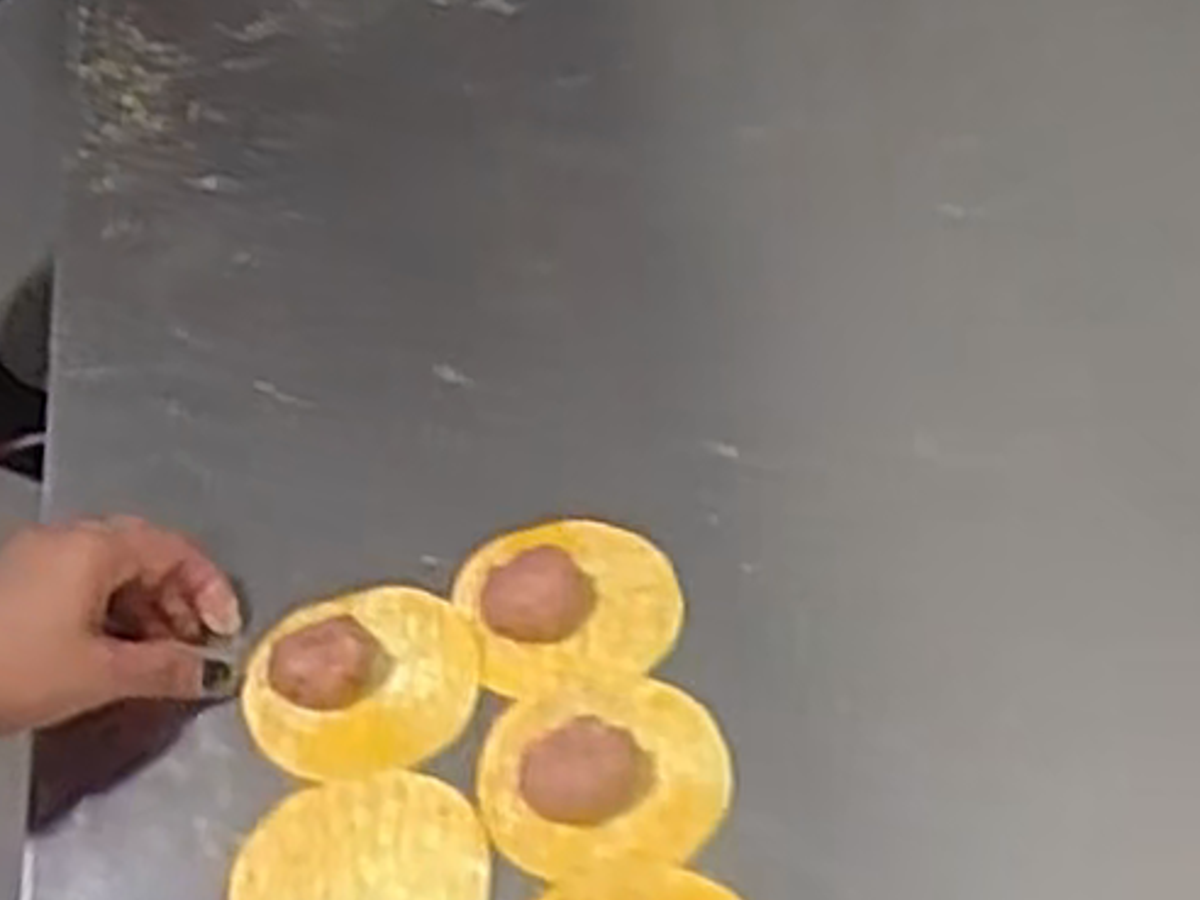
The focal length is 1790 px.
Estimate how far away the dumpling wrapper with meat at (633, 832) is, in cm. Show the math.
Endpoints: (475, 779), (733, 779)
Physical span: about 8.8 cm
Apparent span = 733 - 475 = 258 px
Distance from the camera = focal length * physical span / apparent span = 1790 * 8.8 / 258 = 61.1 cm
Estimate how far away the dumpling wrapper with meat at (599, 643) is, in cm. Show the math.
Endpoints: (451, 602), (685, 602)
Physical span: about 8.7 cm
Apparent span = 685 - 451 = 234 px
Distance from the camera = focal length * physical span / apparent span = 1790 * 8.7 / 234 = 66.6 cm
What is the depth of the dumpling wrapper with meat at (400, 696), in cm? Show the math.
Endpoints: (242, 683), (481, 683)
Physical span: about 8.7 cm
Apparent span = 481 - 242 = 239 px
Distance from the camera = focal length * physical span / apparent span = 1790 * 8.7 / 239 = 65.2 cm
